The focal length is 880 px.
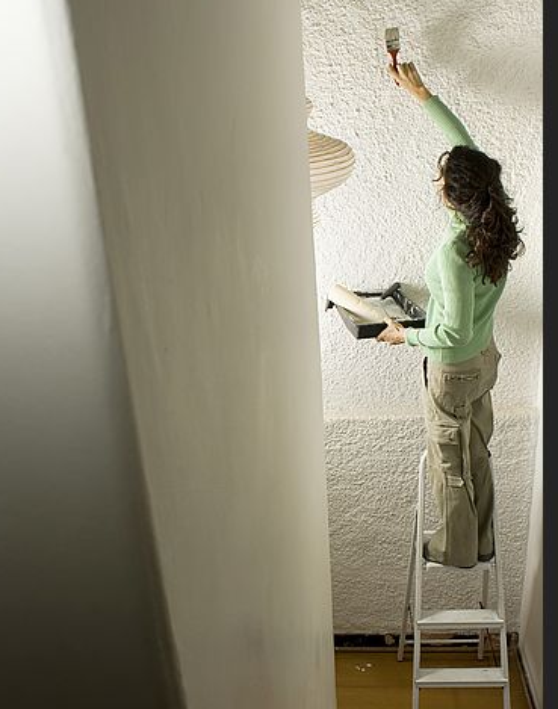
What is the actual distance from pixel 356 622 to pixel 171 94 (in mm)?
3647

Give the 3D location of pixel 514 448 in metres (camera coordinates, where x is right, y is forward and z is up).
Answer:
(1.00, 3.70, -0.40)

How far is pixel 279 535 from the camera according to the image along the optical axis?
1.53 meters

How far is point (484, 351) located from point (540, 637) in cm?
128

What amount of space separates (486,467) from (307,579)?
60.6 inches

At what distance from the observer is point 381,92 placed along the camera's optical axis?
3.10m

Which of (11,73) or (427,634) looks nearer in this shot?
(11,73)

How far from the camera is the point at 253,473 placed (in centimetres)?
127

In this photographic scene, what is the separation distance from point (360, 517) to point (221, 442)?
295 centimetres

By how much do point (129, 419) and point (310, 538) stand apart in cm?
147

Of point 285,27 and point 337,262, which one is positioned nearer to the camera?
point 285,27

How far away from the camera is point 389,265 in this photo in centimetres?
338

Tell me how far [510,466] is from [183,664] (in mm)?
3136

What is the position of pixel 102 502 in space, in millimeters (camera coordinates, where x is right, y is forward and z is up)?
(-138, 683, -116)

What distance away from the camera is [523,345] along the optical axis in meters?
3.53

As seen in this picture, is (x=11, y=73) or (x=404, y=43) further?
(x=404, y=43)

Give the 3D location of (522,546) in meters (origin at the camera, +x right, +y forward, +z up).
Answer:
(1.10, 3.91, -0.86)

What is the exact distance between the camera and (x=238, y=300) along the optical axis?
1.18m

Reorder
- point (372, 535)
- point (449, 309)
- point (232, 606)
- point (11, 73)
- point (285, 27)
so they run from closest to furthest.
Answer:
point (11, 73) < point (232, 606) < point (285, 27) < point (449, 309) < point (372, 535)

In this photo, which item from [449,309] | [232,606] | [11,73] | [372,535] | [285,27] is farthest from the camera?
[372,535]

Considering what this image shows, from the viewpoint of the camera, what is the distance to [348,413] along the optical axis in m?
3.70

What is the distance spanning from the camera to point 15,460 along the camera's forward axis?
67cm

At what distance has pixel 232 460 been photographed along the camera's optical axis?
1.10 metres
